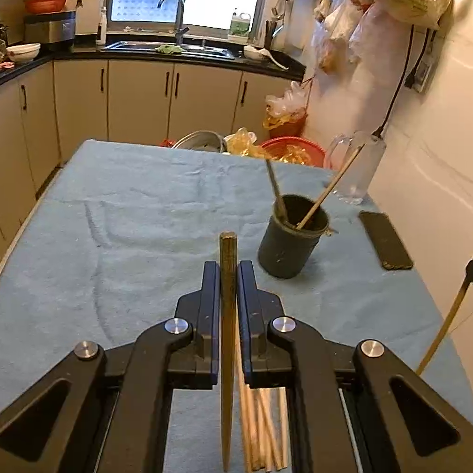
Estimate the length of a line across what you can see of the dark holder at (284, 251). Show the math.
Real size ≈ 12.2 cm
Opposite edges: (266, 271), (311, 200)
Apparent size = √((311 - 266)² + (271 - 200)²) = 84 px
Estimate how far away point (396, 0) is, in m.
0.47
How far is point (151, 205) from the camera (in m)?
0.49
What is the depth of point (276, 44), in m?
1.71
